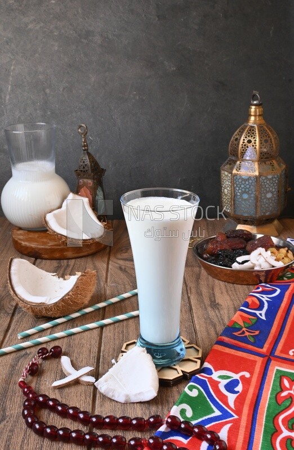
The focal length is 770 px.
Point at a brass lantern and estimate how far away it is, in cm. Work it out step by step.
Location: (254, 175)
Opposite edges: (253, 91), (254, 232)
Apparent size = √((254 − 253)² + (232 − 91)²) = 141 px
True size ≈ 20.2 cm
Depth = focal length × true size ÷ apparent size = 770 × 20.2 ÷ 141 = 110.3 cm
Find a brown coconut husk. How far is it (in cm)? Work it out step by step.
Location: (65, 302)
Opposite edges: (18, 304), (93, 292)
Apparent size = √((93 − 18)² + (304 − 292)²) = 76 px
True size ≈ 8.5 cm
Depth = focal length × true size ÷ apparent size = 770 × 8.5 ÷ 76 = 86.1 cm
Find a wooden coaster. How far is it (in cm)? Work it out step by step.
Location: (49, 246)
Opposite edges: (12, 240), (102, 249)
Apparent size = √((102 − 12)² + (249 − 240)²) = 90 px
True size ≈ 12.5 cm
Depth = focal length × true size ÷ apparent size = 770 × 12.5 ÷ 90 = 106.9 cm
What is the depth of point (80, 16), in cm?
115.9
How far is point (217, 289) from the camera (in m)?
0.949
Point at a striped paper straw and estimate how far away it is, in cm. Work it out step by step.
Location: (76, 314)
Opposite edges: (17, 336), (137, 291)
Apparent size = √((137 − 17)² + (336 − 291)²) = 128 px
True size ≈ 14.5 cm
Depth = focal length × true size ÷ apparent size = 770 × 14.5 ÷ 128 = 87.2 cm
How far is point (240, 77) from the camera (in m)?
1.192
